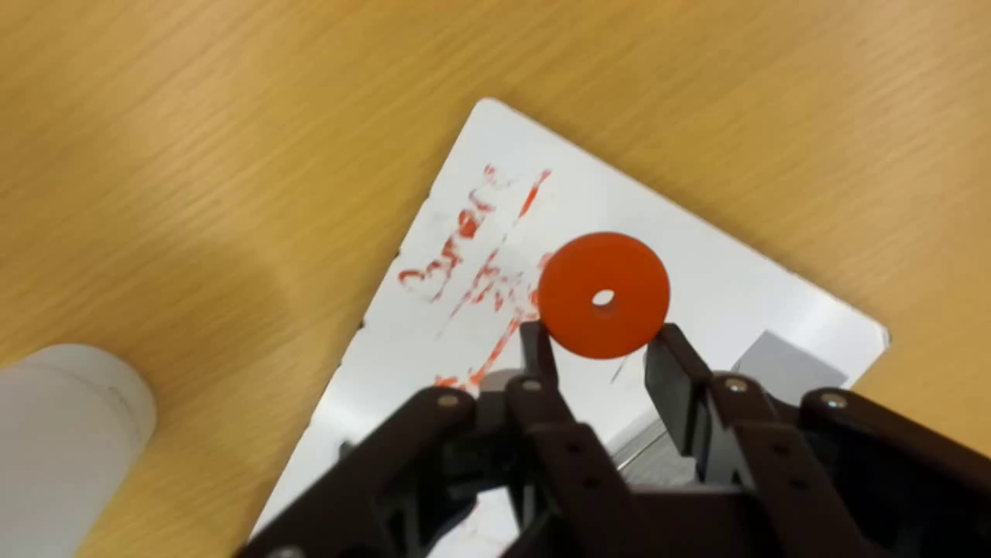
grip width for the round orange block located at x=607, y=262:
0.04 m
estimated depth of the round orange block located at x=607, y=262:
0.16 m
